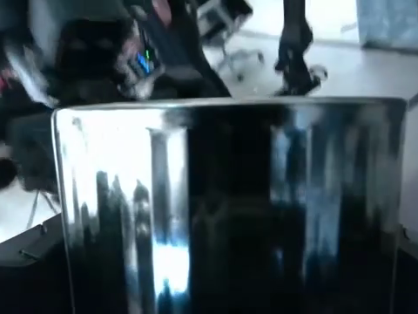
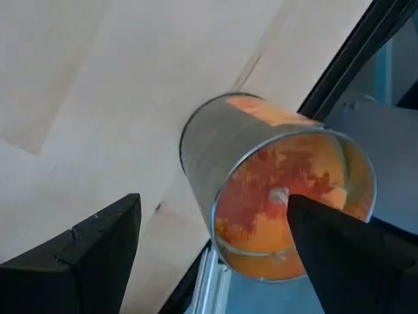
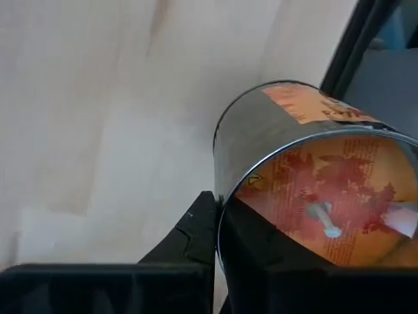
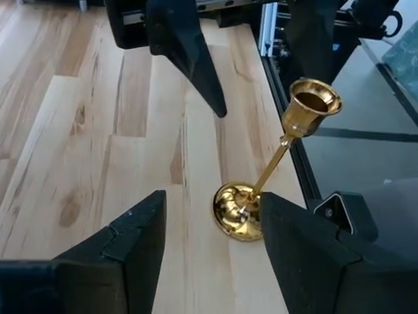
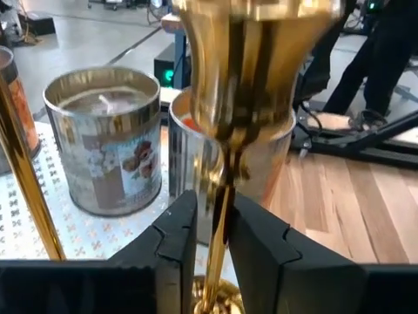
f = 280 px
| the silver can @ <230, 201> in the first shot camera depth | 2.2 inches |
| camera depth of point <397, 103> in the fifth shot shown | 111.3 inches |
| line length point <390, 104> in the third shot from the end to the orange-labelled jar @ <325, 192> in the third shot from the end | 18.5 inches |
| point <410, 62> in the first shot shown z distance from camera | 76.0 inches |
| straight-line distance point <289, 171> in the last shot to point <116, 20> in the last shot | 188.6 inches |
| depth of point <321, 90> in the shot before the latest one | 7.2 inches |
